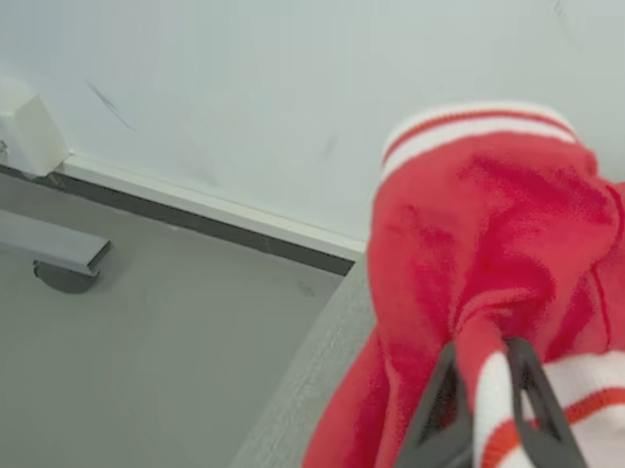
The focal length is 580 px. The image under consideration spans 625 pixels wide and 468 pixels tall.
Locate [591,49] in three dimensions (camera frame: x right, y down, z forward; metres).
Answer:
(0.194, -0.134, 0.384)

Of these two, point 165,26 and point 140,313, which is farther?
point 140,313

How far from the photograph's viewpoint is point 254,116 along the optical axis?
2.125 ft

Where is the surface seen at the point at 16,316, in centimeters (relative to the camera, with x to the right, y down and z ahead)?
(-34.6, 10.2, 79.4)

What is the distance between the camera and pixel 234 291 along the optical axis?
0.767 m

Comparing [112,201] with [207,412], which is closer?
[207,412]

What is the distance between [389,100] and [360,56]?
4.5 cm

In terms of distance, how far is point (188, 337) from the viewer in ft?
2.385

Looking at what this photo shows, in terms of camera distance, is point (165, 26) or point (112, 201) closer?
point (165, 26)

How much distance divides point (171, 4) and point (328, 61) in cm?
16.7

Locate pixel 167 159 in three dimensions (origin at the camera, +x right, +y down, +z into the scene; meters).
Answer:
(-0.173, -0.091, 0.791)

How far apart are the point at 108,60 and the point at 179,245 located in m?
0.242

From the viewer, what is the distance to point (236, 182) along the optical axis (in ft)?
2.469

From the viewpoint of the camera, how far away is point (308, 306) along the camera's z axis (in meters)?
0.709

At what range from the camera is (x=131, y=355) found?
2.371ft

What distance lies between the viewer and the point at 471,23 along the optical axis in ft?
1.411

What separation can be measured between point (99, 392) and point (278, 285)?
22.4 cm

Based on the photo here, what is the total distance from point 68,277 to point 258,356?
0.297 m

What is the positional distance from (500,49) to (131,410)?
20.72 inches

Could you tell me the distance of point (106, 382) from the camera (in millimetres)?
703

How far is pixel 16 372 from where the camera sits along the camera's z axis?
2.414 feet
